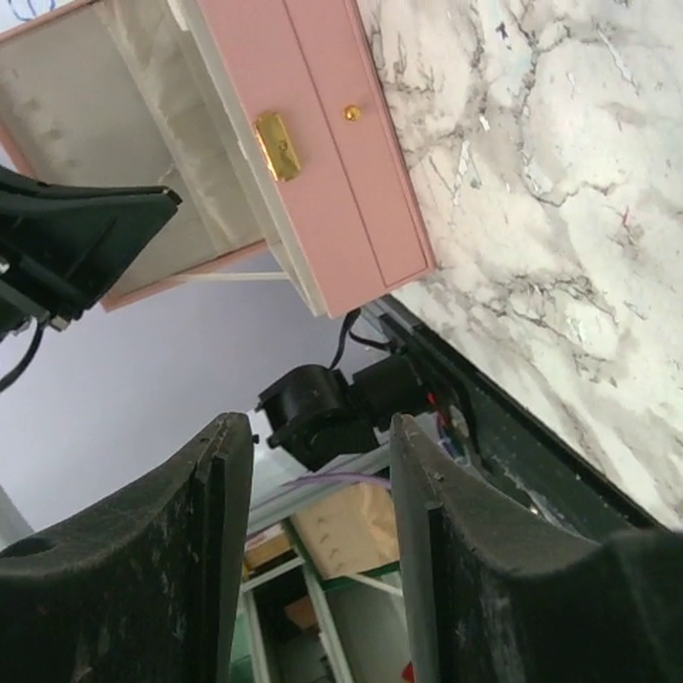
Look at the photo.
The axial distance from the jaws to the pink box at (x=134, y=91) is 38.9 cm.
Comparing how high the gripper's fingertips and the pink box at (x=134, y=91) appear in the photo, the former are lower.
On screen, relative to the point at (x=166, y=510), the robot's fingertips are higher.
